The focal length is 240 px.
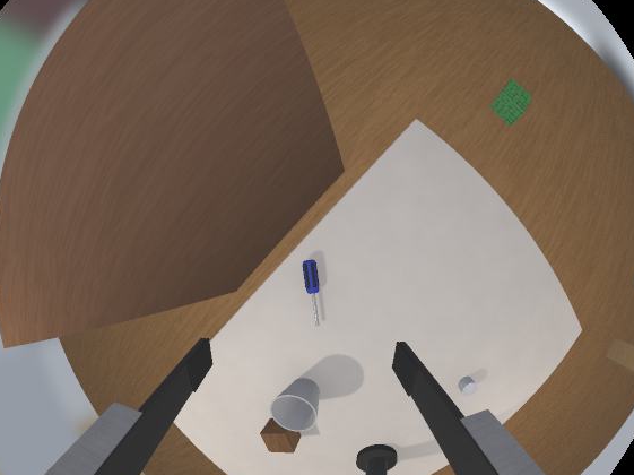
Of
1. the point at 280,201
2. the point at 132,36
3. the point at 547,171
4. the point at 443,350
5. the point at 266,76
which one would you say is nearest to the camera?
the point at 132,36

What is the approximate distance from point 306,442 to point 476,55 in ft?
7.86

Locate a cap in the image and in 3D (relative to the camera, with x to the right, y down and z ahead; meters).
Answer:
(467, 386), at (0.277, 0.260, 0.311)

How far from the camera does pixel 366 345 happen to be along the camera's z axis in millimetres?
381

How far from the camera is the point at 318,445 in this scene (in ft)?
1.25

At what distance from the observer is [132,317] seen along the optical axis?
647 mm

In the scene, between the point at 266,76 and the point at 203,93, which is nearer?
the point at 203,93

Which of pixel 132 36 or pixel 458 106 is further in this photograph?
pixel 458 106

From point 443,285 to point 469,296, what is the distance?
57mm

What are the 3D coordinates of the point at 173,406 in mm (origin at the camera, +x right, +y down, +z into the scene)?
(-61, 73, 71)

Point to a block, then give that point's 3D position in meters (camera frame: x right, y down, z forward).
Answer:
[279,438], at (-0.065, 0.387, 0.342)

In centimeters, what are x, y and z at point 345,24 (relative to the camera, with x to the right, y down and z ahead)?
(26.9, -175.4, 140.8)

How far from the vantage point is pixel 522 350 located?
12.32 inches

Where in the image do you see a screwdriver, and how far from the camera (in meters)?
(311, 283), 0.385 meters

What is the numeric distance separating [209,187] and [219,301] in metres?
1.11

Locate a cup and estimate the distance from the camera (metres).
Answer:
(296, 408), 0.367 metres

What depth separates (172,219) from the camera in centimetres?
53.6

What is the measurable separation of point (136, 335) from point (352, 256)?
2.32 meters

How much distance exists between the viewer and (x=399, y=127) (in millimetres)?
1294

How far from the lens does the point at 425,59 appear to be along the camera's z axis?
127.2 centimetres

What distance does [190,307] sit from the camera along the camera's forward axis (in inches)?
59.53
